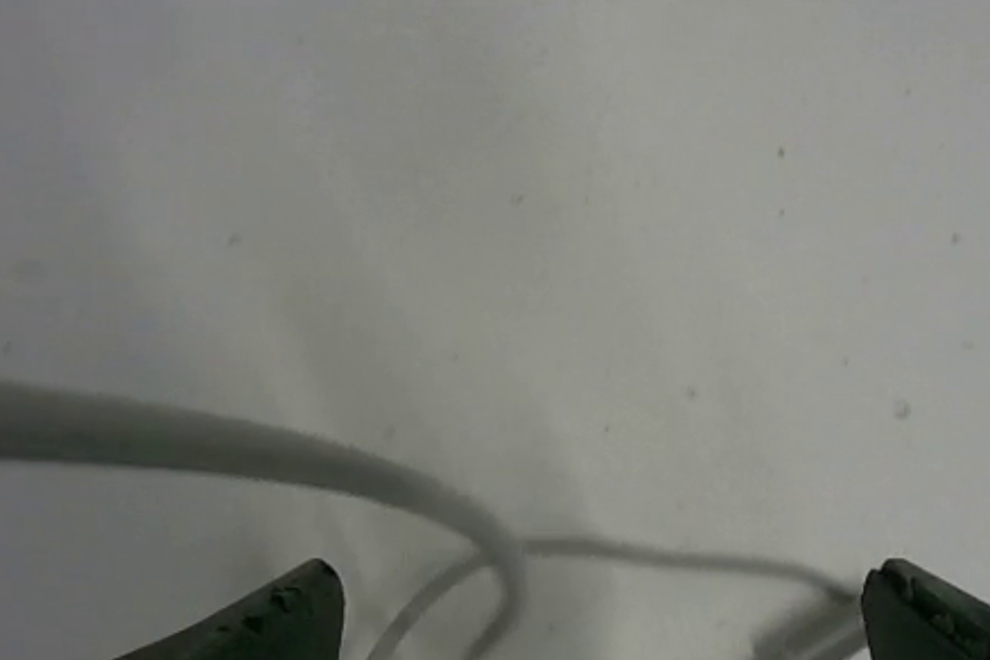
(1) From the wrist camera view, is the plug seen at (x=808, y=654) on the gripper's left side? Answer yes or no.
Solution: No.
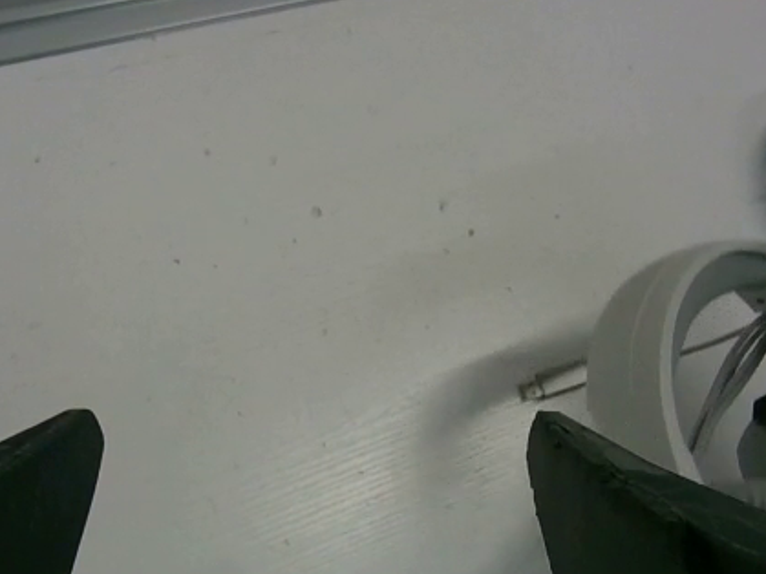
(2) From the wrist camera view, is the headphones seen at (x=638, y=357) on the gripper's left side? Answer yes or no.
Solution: No.
